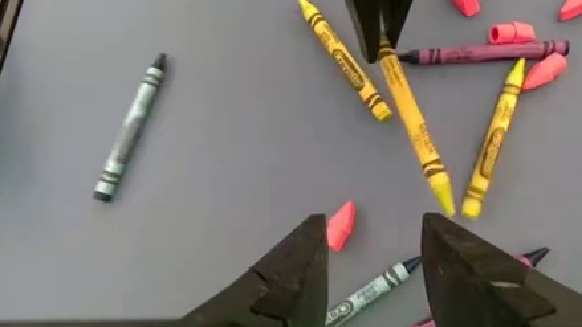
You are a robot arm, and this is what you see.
Need depth of the grey crayon at (127, 127) from the camera. Report lengths in mm. Tell me briefly. Answer: About 260 mm.
Need depth of the spot at pixel (350, 146) from the camera. Report lengths in mm. Tell me briefly. Answer: About 232 mm.
Need depth of the spot at pixel (370, 46) from the camera. Report lengths in mm. Tell me briefly. Answer: About 196 mm.
Need depth of the spot at pixel (496, 224) from the camera. Report lengths in mm. Tell me briefly. Answer: About 207 mm.
Need depth of the spot at pixel (550, 260) from the camera. Report lengths in mm. Tell me briefly. Answer: About 198 mm.
Need depth of the spot at pixel (85, 184) from the camera. Report lengths in mm. Tell me briefly. Answer: About 259 mm.
I need the actual distance from the grey crayon at (127, 127) to the spot at pixel (350, 146), not the on-screen one. Report lengths in mm. Answer in a sentence. Answer: It comes to 130 mm.
Distance of the spot at pixel (371, 97) from the lens? Report lengths in mm. Tell me briefly. Answer: Roughly 229 mm from the viewpoint.
